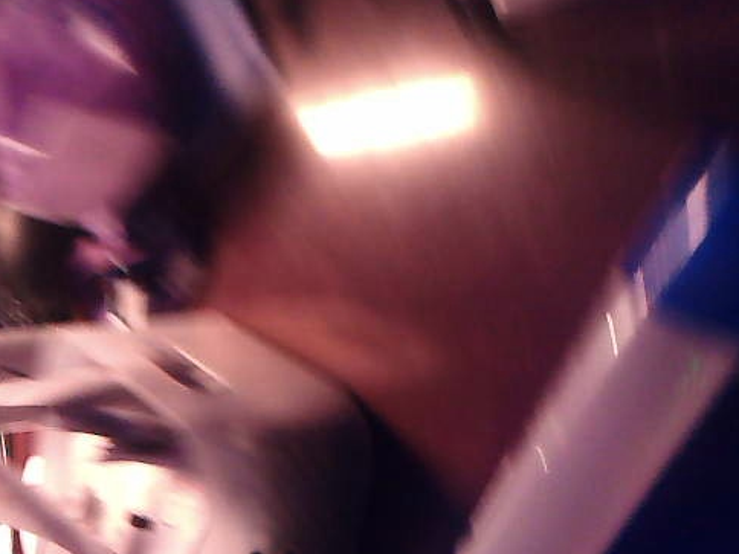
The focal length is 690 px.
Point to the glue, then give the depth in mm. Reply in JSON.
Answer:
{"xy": [602, 466], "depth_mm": 187}

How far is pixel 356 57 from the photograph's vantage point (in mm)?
295

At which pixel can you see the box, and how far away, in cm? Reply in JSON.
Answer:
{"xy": [296, 452], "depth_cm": 26.5}

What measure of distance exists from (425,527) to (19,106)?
28.0cm

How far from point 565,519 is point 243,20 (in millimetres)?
268

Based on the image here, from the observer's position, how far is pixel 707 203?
16.2 centimetres

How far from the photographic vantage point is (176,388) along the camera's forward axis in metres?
0.27

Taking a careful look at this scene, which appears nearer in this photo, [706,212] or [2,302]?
[706,212]

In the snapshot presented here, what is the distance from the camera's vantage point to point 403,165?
10.89 inches

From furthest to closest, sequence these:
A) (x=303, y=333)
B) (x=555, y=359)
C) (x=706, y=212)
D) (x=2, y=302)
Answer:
(x=2, y=302), (x=303, y=333), (x=555, y=359), (x=706, y=212)

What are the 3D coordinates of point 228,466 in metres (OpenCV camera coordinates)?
(-0.050, 0.067, 0.242)

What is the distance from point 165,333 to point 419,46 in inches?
6.83

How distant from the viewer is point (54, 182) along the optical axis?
0.38m

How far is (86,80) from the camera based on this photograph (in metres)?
0.34

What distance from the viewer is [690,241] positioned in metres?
0.16

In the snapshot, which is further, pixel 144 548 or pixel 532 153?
pixel 144 548

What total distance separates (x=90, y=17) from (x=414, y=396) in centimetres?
25.1

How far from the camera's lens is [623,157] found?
8.39 inches

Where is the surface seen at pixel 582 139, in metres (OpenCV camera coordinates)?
(0.066, -0.043, 0.223)
